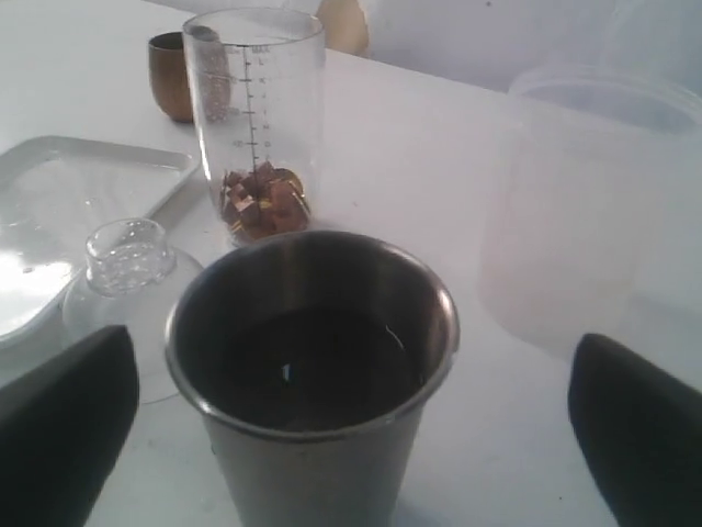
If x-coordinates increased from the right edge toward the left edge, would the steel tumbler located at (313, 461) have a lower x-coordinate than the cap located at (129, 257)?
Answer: Yes
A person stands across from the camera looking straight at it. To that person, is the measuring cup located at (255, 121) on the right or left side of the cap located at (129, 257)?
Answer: Left
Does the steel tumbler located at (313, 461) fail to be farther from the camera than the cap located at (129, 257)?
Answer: Yes
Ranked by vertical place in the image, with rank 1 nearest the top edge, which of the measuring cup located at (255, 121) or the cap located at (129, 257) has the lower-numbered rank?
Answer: The measuring cup
